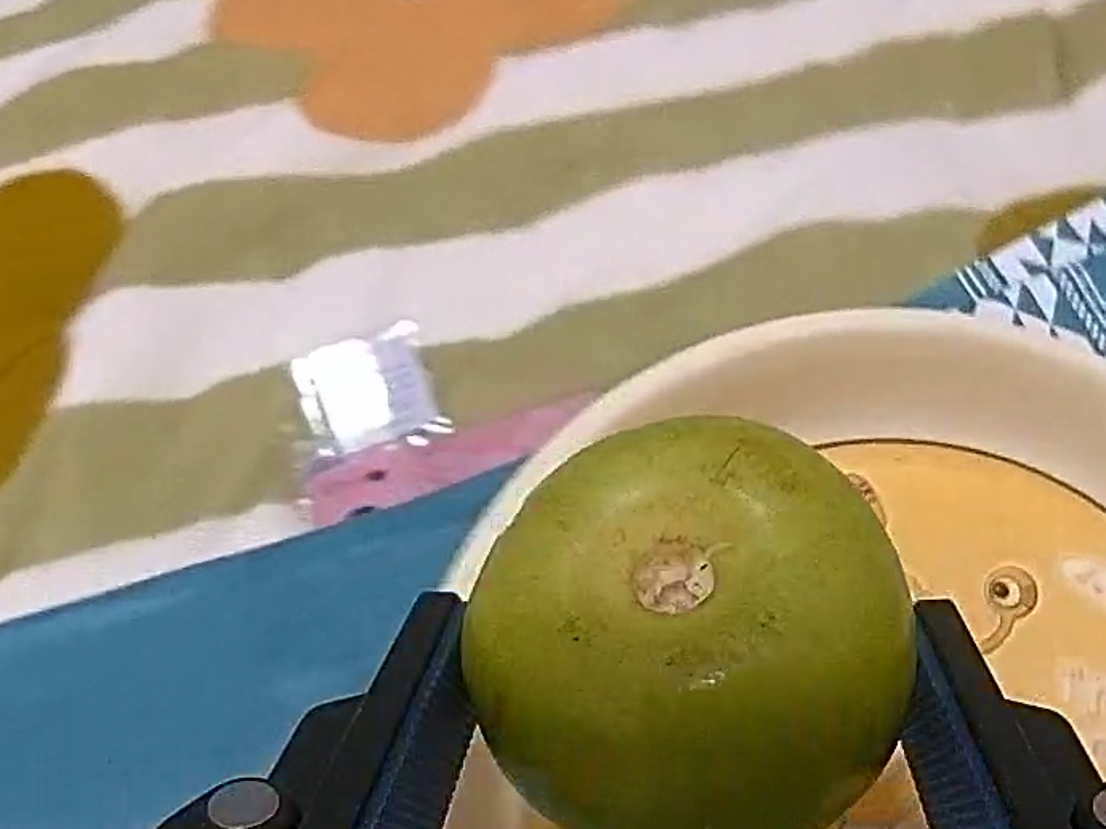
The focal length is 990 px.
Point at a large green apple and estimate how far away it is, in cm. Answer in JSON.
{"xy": [691, 655], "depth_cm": 9.6}
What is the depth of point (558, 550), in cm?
10.5
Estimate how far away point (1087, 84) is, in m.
0.59
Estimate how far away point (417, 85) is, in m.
0.58
